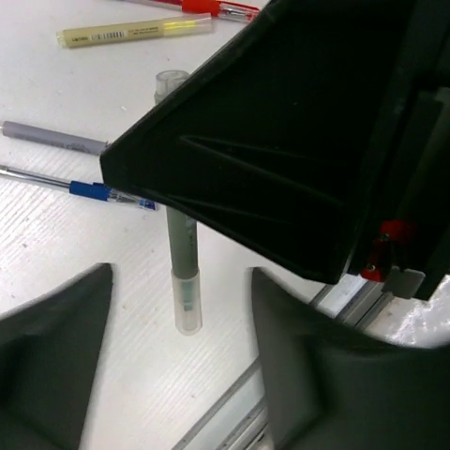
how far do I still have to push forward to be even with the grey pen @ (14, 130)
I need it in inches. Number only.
5.6
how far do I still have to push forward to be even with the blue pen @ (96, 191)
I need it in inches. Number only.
4.5
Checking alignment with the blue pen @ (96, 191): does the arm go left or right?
left
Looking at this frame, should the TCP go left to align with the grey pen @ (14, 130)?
Yes.
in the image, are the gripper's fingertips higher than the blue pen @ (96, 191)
No.
